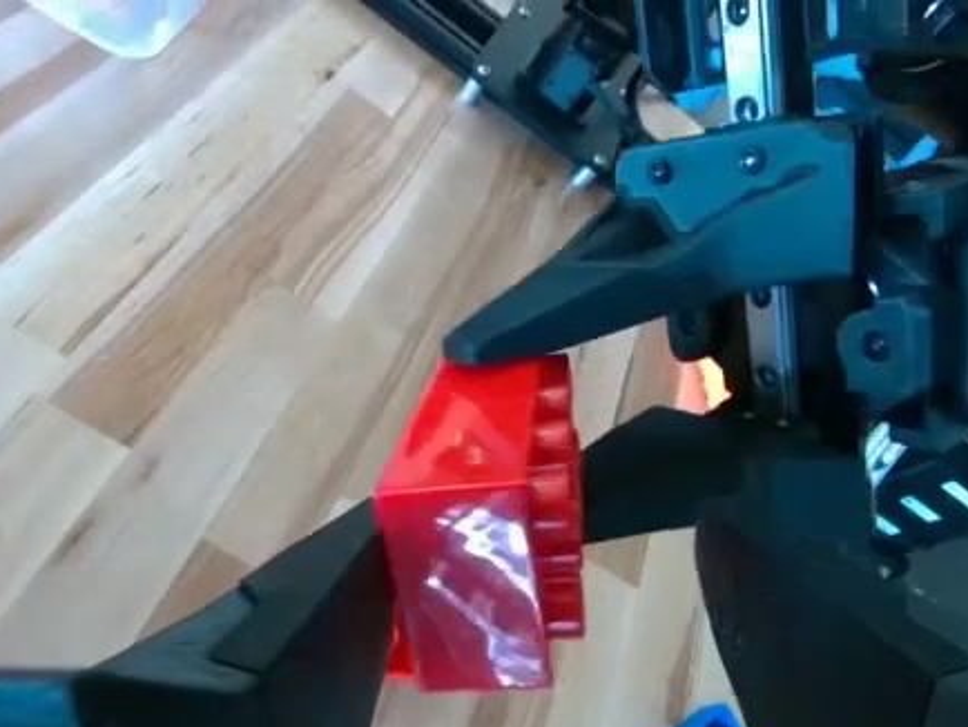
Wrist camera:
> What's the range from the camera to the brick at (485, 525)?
95 mm
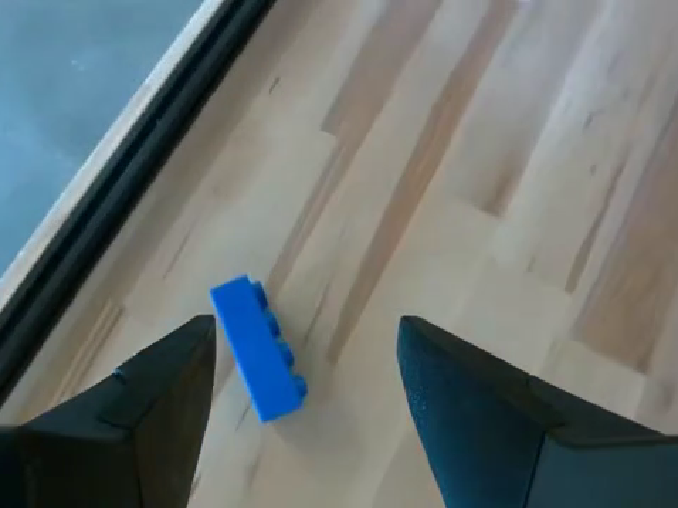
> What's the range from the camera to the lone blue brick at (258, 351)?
206 mm
